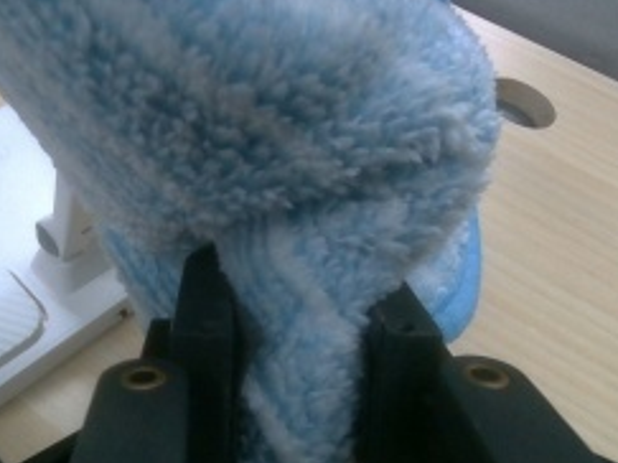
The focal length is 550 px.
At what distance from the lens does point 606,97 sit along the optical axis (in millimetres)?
418

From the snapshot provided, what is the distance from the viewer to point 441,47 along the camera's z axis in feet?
0.27

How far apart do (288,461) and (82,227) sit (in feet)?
0.46

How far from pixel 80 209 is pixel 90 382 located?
0.212 ft

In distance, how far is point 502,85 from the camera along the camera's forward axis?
0.40m

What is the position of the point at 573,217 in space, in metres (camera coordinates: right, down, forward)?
(0.144, -0.007, 0.327)

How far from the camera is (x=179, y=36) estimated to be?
0.07 meters

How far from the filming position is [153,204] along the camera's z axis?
0.09m

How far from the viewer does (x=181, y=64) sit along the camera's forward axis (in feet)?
0.24

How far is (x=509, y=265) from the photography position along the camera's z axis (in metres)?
0.29

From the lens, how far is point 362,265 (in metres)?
0.08

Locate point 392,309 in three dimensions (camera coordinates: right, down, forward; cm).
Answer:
(1.2, 1.1, 8.3)

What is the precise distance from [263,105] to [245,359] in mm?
38

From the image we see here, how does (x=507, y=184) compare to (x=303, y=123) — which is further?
(x=507, y=184)

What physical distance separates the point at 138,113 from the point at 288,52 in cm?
2.3

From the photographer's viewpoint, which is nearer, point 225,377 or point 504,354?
point 225,377

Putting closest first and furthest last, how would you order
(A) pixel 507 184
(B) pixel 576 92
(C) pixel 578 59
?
1. (A) pixel 507 184
2. (B) pixel 576 92
3. (C) pixel 578 59

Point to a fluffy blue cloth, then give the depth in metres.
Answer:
(268, 110), 0.077 metres
